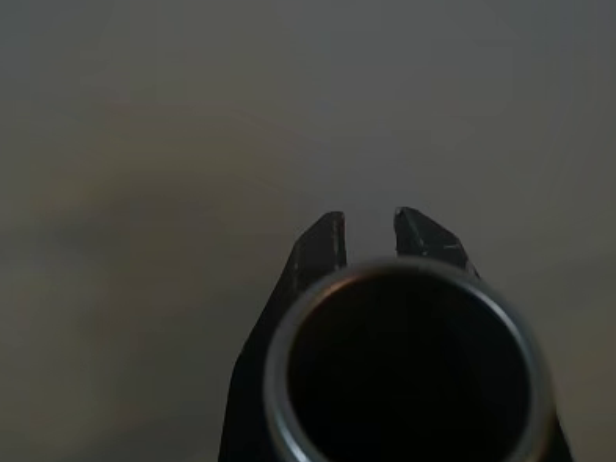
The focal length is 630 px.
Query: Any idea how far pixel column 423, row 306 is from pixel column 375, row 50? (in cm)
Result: 20.3 cm
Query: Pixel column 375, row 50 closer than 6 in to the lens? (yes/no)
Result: no
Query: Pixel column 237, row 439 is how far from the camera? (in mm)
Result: 70 mm
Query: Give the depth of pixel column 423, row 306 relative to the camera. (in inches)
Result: 2.8 in
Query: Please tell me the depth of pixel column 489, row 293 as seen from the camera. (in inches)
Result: 2.7 in
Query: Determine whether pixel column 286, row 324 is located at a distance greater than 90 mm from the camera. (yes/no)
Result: no
